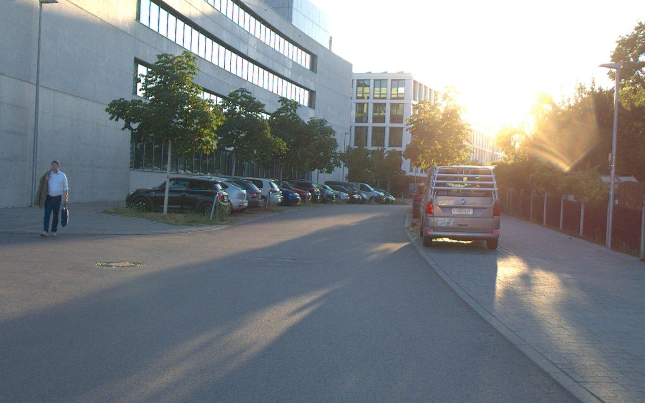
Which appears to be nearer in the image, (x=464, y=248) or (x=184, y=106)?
(x=464, y=248)

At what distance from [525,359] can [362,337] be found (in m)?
1.60

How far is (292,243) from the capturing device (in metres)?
17.7

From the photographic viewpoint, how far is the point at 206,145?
2475 centimetres

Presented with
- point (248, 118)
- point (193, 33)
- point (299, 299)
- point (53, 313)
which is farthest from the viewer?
point (193, 33)

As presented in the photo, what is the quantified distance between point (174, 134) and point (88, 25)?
871 centimetres

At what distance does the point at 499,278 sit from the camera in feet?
39.0

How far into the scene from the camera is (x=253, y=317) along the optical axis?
8060 mm

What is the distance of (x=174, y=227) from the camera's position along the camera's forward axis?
847 inches

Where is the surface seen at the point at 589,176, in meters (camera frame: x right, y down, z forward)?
(11.33, -1.01, 29.64)

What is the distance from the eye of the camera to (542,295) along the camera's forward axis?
33.3 ft

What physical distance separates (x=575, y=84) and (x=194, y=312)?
3122 cm

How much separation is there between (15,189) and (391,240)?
44.3 ft

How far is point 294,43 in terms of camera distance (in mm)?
64616

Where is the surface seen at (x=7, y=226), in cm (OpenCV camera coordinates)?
(-852, 65, 1900)

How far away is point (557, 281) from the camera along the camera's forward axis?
11.7 metres

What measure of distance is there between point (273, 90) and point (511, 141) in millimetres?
29305

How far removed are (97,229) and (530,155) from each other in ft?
78.7

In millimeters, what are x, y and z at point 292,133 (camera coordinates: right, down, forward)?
(-1949, -4164, 45032)

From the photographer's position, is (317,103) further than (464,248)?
Yes

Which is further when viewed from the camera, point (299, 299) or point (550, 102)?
point (550, 102)

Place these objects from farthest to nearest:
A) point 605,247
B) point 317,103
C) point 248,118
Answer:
point 317,103 > point 248,118 > point 605,247

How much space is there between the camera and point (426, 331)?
7.61m
